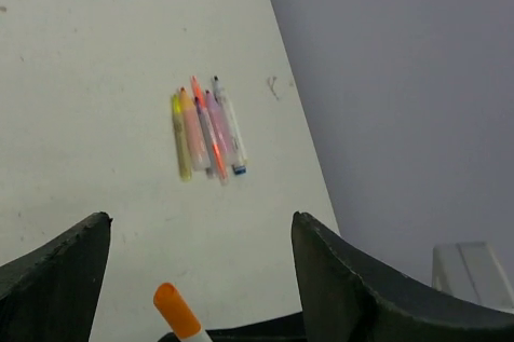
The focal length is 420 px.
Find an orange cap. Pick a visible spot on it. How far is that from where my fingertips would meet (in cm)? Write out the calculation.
Where the fingertips would meet: pixel (205, 217), depth ≈ 14.8 cm
Orange cap: pixel (168, 300), depth ≈ 19.2 cm
Ahead = object depth − fingertip depth = 19.2 − 14.8 = 4.4 cm
Right of the fingertips ≈ -1.9 cm
Down from the fingertips ≈ 4.5 cm
Distance = √(ahead² + right² + down²) = √(4.4² + (-1.9)² + 4.5²) = 6.6 cm
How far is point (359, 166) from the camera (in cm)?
78.2
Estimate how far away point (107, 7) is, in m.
0.47
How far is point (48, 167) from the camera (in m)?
0.36
